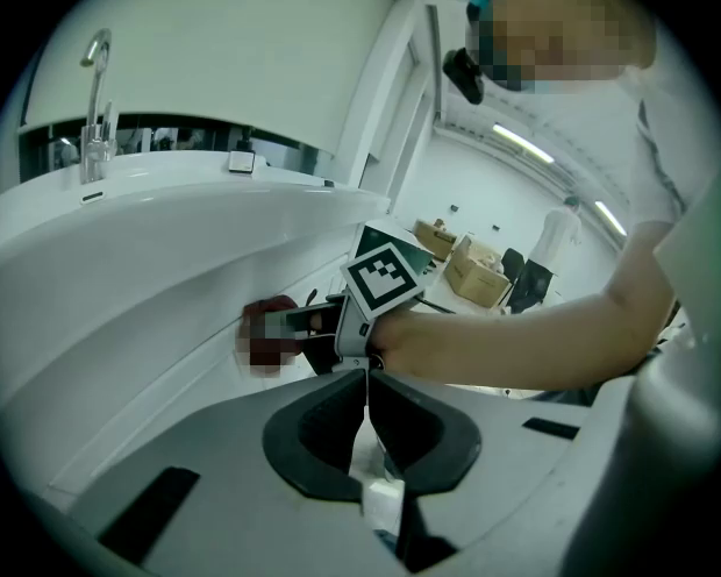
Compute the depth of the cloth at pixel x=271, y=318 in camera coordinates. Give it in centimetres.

Roughly 18.0 cm from the viewpoint.

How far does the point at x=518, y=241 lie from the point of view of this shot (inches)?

Depth: 137.0 in.

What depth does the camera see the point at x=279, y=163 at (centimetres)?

It's about 122.6 cm away.

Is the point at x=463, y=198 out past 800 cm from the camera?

no

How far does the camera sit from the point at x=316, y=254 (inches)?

It's roughly 11.3 in from the lens.

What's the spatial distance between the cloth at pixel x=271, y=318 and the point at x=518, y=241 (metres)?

roughly 5.389 m

